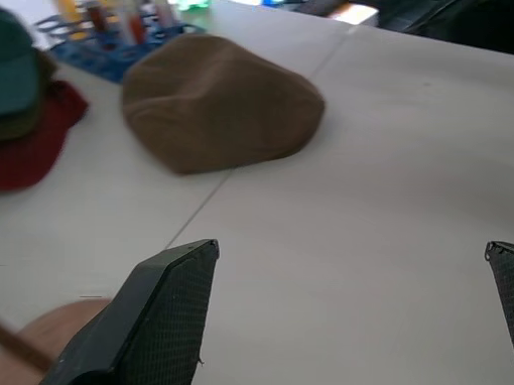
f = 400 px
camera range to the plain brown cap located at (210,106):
42.2 cm
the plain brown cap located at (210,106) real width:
22.2 cm
